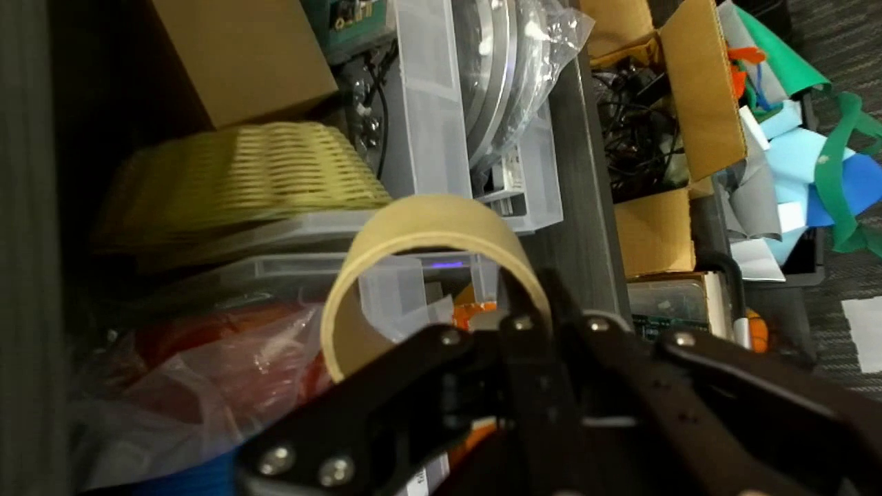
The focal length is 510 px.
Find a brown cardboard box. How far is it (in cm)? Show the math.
Location: (231, 56)
Opposite edges: (141, 67), (327, 64)
Span in pixels = sqrt((327 - 141)**2 + (67 - 64)**2) = 186 px
Real span ~ 12.6 cm
Distance from the camera = focal length * real span / span in pixels = 510 * 12.6 / 186 = 34.5 cm
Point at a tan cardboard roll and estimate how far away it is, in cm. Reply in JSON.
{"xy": [436, 221], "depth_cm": 15.4}
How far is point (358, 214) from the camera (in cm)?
27.7
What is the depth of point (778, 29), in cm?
108.6
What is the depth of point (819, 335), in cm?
124.7
